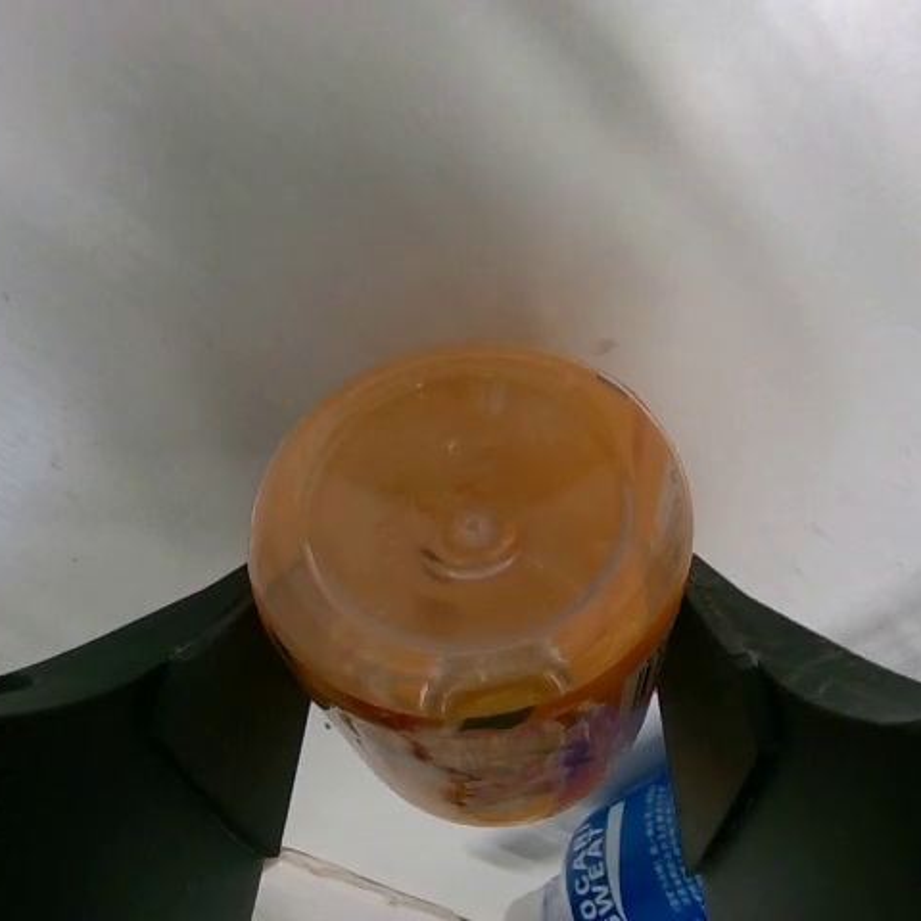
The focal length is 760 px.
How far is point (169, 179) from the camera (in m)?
0.13
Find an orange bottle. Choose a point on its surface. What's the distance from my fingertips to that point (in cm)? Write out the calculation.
Where the fingertips would meet: pixel (486, 552), depth: about 14.9 cm
Orange bottle: pixel (474, 526), depth: about 10.8 cm
Forward = object depth - fingertip depth = 10.8 - 14.9 = -4.1 cm
Right of the fingertips: about 0.0 cm
Down from the fingertips: about -0.8 cm
Straight-line distance = sqrt(forward^2 + right^2 + down^2) = sqrt((-4.1)^2 + 0.0^2 + (-0.8)^2) = 4.2 cm
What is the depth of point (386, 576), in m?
0.10
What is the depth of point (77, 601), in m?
0.20
